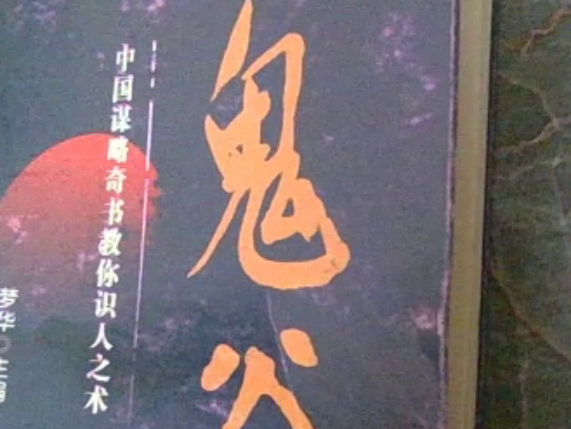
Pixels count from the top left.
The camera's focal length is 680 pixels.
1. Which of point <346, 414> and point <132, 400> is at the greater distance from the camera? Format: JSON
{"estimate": "point <132, 400>"}
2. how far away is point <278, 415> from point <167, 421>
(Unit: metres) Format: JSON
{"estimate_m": 0.024}
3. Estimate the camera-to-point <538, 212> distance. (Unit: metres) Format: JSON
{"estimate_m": 0.095}
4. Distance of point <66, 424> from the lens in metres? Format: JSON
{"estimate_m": 0.123}
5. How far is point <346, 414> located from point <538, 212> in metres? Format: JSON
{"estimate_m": 0.040}
